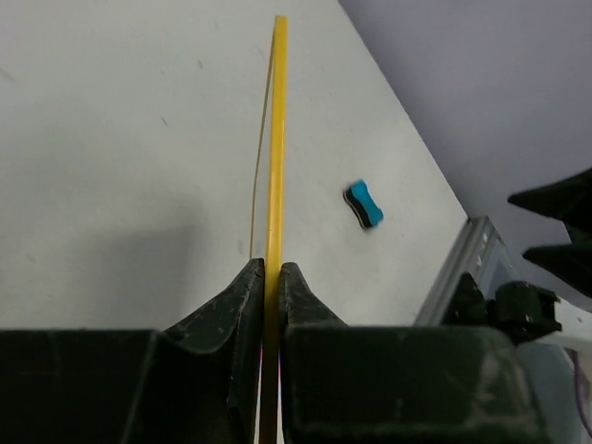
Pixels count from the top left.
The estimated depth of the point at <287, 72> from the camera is 56.5 cm.
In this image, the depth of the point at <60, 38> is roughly 36.3 cm.
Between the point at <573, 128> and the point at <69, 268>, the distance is 80.8 cm.
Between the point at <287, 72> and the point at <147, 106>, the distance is 24.2 cm.
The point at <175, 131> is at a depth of 41.7 cm.
